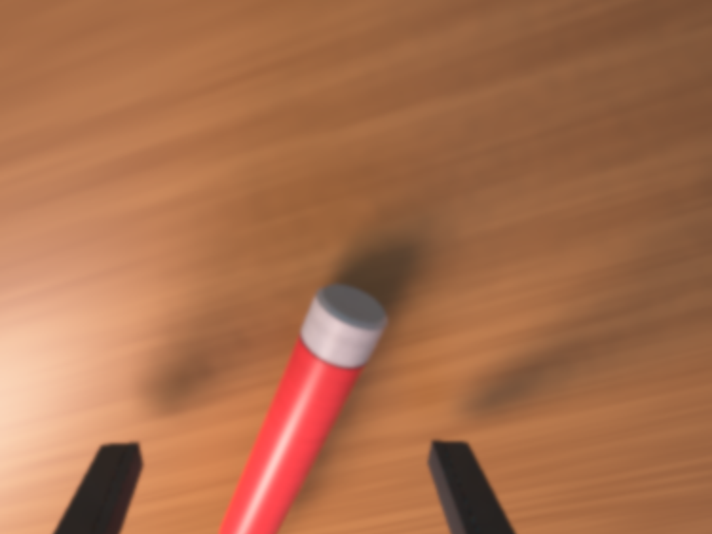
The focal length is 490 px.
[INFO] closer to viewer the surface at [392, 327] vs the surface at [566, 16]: the surface at [566, 16]
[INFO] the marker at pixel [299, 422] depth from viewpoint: 9.9 cm
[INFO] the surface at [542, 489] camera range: 13.8 cm
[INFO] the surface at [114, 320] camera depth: 10.1 cm
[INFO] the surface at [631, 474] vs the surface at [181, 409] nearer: the surface at [181, 409]
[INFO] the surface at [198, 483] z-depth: 12.5 cm
